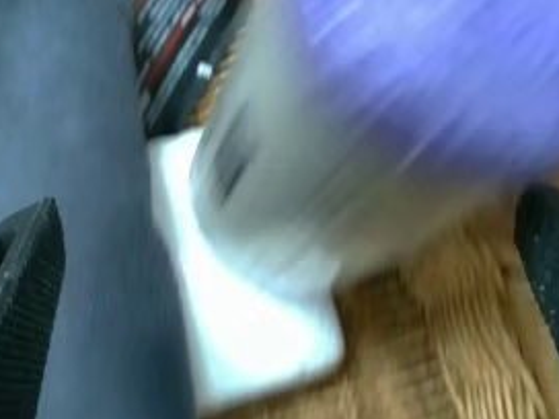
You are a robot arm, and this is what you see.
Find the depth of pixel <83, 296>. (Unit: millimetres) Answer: The distance from the camera to pixel <83, 296> is 168 mm.
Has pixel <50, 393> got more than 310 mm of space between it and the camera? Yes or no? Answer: no
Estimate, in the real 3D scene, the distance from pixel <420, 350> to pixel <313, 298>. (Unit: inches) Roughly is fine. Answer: A string stretched from pixel <420, 350> to pixel <313, 298> would measure 2 in.
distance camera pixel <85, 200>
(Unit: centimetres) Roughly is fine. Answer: Pixel <85, 200> is at a depth of 18 cm.
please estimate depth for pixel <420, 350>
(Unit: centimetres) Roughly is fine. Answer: Along the camera's viewing axis, pixel <420, 350> is 23 cm out.
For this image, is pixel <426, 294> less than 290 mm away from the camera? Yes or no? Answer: yes
